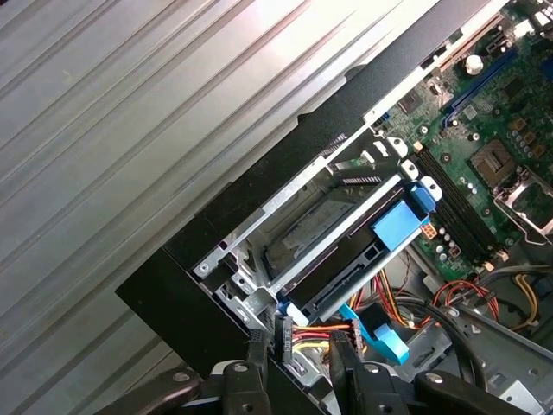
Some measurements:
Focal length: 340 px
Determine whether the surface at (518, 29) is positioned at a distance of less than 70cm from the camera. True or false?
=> true
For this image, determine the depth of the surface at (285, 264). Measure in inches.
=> 10.0in
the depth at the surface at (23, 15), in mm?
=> 321mm
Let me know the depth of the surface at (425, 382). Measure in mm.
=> 98mm
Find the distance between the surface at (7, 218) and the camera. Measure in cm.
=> 33.4cm
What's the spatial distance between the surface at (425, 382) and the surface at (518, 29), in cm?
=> 41.0cm
